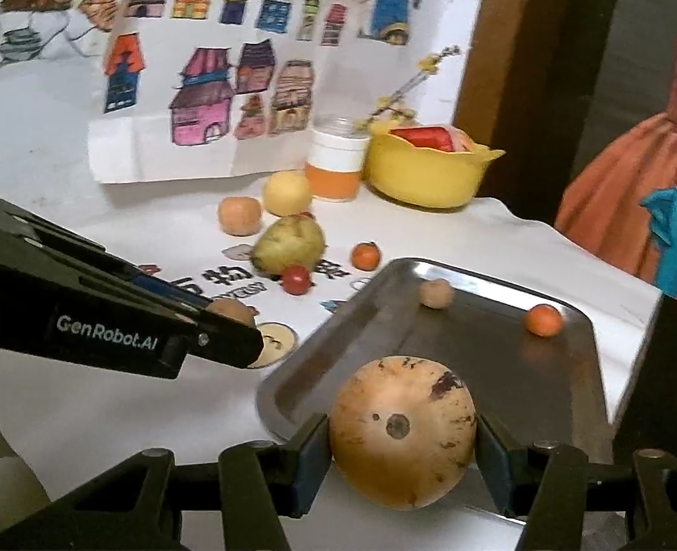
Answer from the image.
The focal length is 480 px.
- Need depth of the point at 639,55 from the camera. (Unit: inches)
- 28.9 in
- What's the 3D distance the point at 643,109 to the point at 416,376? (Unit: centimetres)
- 91.3 cm
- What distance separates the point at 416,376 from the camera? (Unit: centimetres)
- 13.6 cm
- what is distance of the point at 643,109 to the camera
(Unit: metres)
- 0.760 m
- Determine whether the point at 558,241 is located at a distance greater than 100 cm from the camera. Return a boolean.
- False
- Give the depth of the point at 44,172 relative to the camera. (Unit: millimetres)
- 408 mm
